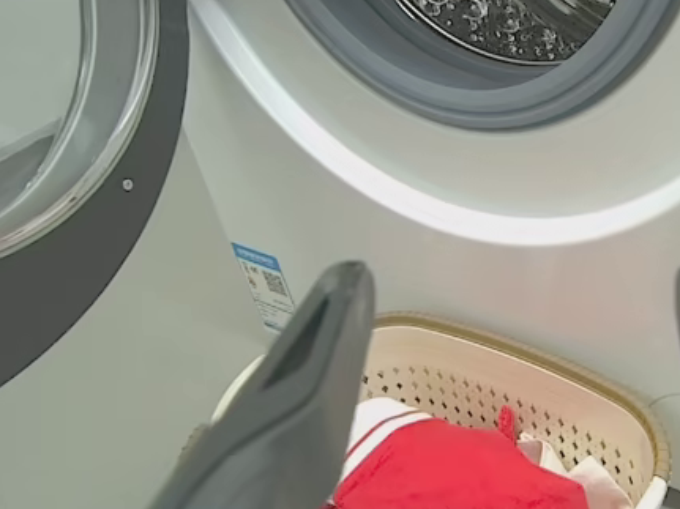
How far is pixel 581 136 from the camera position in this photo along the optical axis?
463 millimetres

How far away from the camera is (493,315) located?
56.3cm

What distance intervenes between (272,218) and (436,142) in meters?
0.192

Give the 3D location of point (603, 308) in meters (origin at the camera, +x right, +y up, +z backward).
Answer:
(0.172, -0.035, -0.491)

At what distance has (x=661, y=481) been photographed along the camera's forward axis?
424 mm

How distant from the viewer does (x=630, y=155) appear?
445 mm

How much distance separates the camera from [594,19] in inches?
17.58

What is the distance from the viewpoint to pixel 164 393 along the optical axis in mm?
841

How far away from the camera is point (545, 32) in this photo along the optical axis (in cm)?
46.9

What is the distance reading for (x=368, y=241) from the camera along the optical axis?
23.77 inches

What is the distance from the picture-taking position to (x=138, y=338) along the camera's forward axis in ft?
3.035

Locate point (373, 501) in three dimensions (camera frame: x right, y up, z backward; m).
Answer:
(0.020, -0.153, -0.480)

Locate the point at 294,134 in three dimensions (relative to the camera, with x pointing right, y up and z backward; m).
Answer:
(-0.032, 0.088, -0.592)
